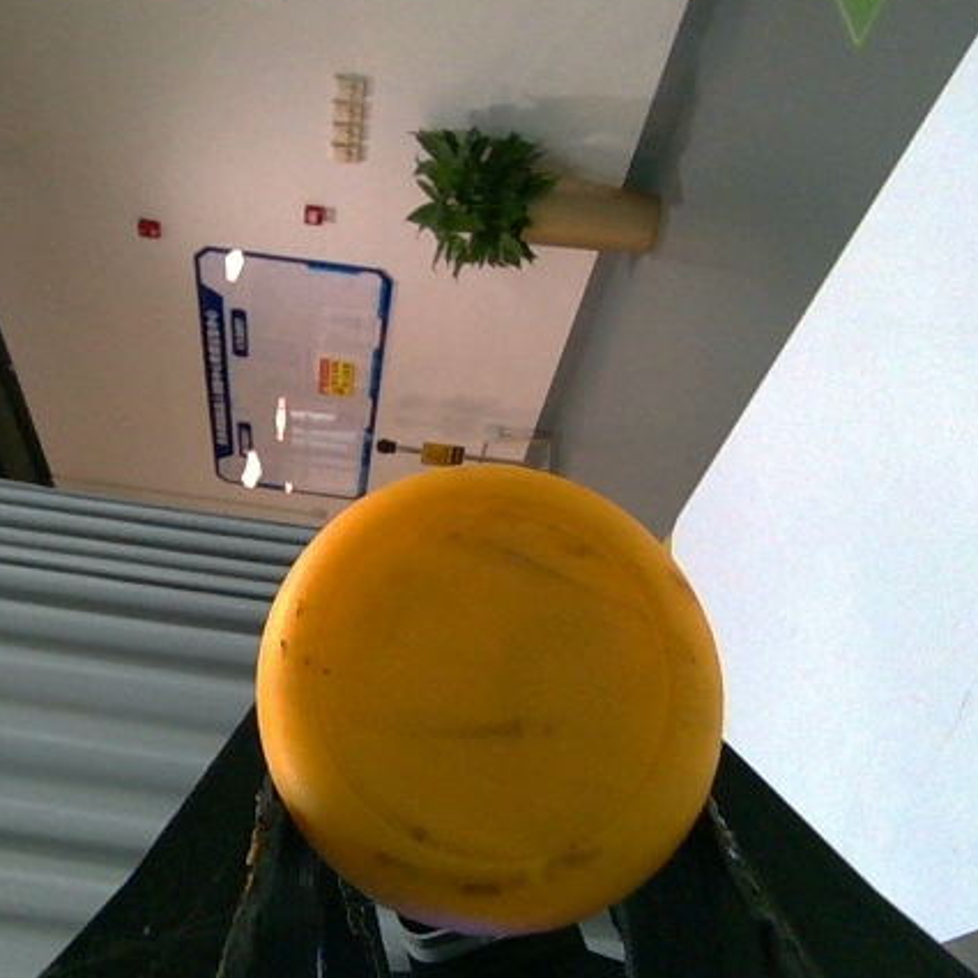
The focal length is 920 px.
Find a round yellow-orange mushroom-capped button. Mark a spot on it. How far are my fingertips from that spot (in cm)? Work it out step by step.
Where the fingertips would meet: pixel (436, 679), depth: about 10.0 cm
Round yellow-orange mushroom-capped button: pixel (489, 675), depth: about 7.2 cm
Ahead = object depth - fingertip depth = 7.2 - 10.0 = -2.8 cm
Right of the fingertips: about 0.2 cm
Down from the fingertips: about -0.7 cm
Straight-line distance = sqrt(ahead^2 + right^2 + down^2) = sqrt((-2.8)^2 + 0.2^2 + (-0.7)^2) = 2.9 cm
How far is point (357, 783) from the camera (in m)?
0.069
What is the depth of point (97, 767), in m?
1.330
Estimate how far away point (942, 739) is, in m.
0.418
